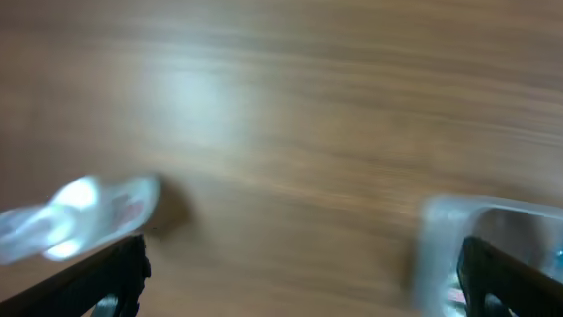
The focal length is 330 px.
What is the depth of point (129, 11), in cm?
34.2
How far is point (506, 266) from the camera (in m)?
0.074
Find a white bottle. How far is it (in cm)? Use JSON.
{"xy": [91, 213], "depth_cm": 23.6}
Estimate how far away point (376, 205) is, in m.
0.308
